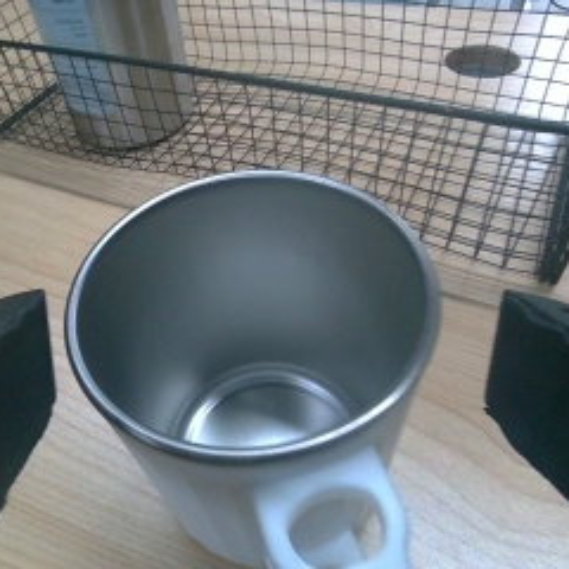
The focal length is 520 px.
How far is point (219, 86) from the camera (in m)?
0.390
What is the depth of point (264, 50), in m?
0.420
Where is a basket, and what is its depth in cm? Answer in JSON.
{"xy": [337, 112], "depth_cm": 34.6}
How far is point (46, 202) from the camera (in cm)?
32.4
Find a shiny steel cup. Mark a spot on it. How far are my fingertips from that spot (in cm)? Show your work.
Where the fingertips would meet: pixel (265, 314), depth: about 11.2 cm
Shiny steel cup: pixel (254, 302), depth: about 17.5 cm
Ahead = object depth - fingertip depth = 17.5 - 11.2 = 6.3 cm
Right of the fingertips: about 0.2 cm
Down from the fingertips: about 0.0 cm
Total distance = sqrt(ahead^2 + right^2 + down^2) = sqrt(6.3^2 + 0.2^2 + 0.0^2) = 6.3 cm
